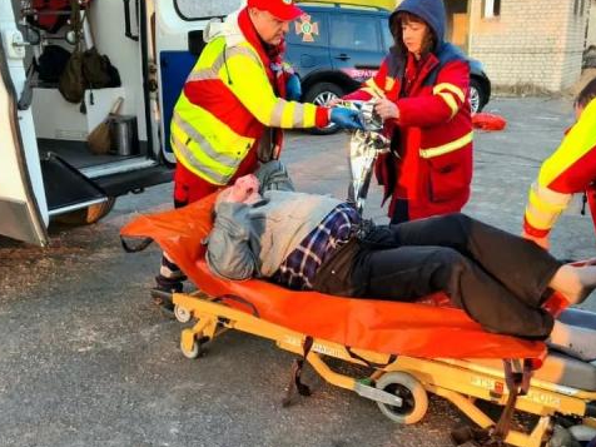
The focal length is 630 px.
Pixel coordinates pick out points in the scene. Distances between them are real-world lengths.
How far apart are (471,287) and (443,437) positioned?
24.7 inches

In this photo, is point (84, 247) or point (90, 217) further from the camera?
point (84, 247)

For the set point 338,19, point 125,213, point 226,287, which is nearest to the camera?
point 226,287

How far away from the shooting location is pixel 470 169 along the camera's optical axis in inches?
129

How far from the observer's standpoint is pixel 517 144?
931 centimetres

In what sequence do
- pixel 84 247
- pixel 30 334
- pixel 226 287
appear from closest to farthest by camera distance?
1. pixel 226 287
2. pixel 30 334
3. pixel 84 247

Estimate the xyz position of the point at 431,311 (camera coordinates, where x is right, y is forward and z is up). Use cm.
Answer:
(50, 237, -33)

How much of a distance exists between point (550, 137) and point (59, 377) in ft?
29.7

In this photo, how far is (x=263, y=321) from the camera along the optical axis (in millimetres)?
2679

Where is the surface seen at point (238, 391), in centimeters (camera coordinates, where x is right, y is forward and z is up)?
(-26, 284, -75)

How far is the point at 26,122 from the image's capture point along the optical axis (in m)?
2.96

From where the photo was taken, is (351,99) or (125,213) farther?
(125,213)

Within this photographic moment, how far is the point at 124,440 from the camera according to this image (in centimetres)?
250

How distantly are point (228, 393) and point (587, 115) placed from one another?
73.1 inches

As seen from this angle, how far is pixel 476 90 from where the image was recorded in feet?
38.7

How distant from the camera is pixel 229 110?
3160mm

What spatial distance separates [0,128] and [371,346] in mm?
1950

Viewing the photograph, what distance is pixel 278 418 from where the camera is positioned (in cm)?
263

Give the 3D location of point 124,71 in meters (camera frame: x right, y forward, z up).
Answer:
(-1.45, 5.32, 1.27)

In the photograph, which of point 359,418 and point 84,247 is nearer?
point 359,418

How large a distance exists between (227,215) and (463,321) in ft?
3.54

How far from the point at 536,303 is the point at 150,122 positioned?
3.27 metres

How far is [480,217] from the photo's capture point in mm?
5449
